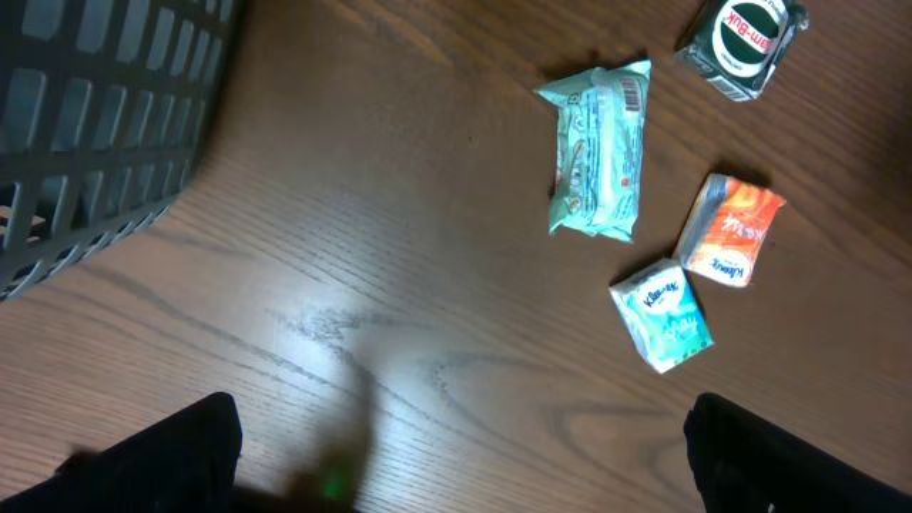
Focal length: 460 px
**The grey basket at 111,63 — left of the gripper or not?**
Yes.

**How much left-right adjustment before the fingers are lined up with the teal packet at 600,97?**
Right: 0.091 m.

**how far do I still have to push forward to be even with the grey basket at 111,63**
0.112 m.

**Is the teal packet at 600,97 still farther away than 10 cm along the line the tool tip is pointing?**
Yes.

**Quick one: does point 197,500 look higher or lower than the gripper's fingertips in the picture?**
Lower.

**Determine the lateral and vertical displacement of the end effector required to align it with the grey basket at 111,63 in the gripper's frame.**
Left: 0.128 m, up: 0.062 m.

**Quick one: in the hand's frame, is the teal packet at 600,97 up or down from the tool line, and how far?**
Up: 0.034 m.

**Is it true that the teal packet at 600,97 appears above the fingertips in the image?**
Yes.

